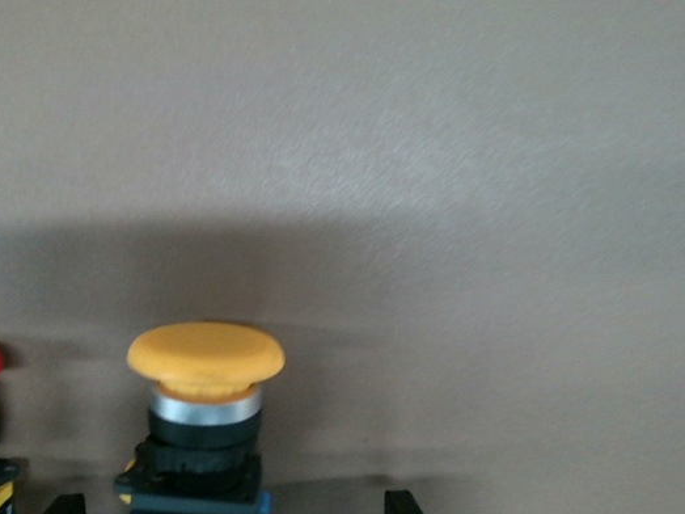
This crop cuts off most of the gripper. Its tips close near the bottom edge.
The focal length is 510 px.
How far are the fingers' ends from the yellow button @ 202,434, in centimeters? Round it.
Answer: 5 centimeters
